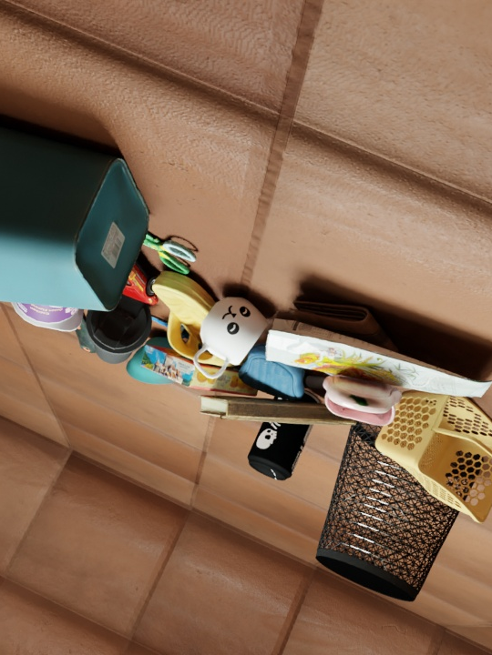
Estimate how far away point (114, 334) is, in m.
1.371
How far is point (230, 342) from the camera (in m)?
1.124
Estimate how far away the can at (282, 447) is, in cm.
141.2
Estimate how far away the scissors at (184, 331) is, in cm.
140.1
